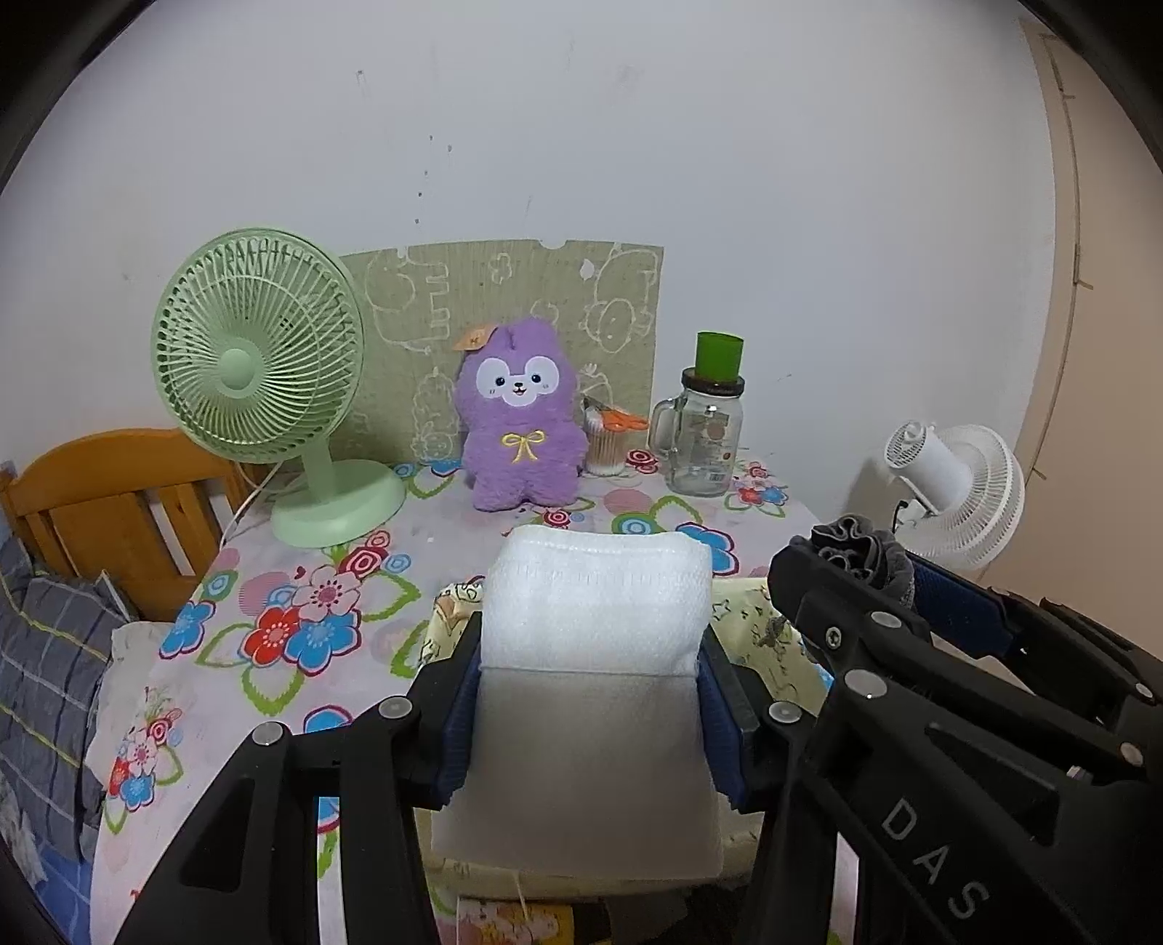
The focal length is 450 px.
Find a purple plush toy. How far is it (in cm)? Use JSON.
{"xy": [518, 421], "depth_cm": 44.7}
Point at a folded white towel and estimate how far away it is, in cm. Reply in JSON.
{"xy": [593, 624], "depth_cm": 9.3}
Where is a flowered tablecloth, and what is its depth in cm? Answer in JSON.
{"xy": [305, 603], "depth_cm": 33.3}
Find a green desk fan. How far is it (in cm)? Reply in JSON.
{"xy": [262, 379], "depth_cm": 27.2}
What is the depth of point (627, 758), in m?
0.083
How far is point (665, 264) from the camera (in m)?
0.493
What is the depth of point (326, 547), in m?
0.404
